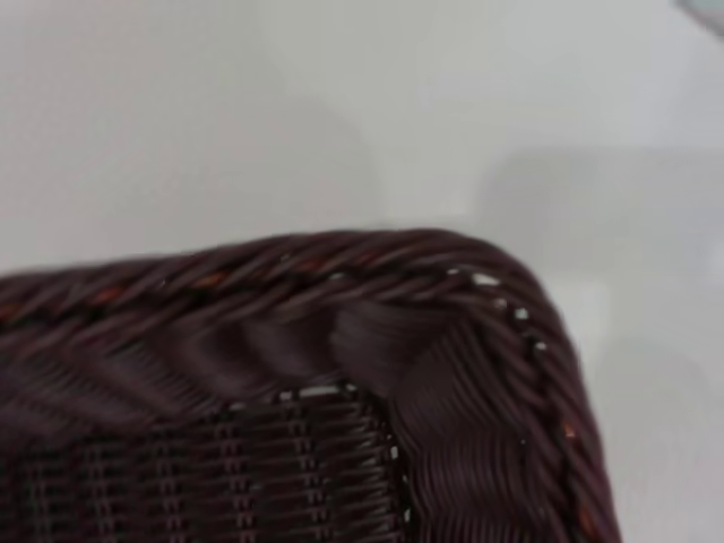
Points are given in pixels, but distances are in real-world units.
* **line length the spot at pixel <32, 174> to the spot at pixel <85, 148>:** 0.9 in
* **white table position in the image:** <226, 114>
* **the spot at pixel <691, 167> camera range:** 12.4 in
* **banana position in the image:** no banana in view
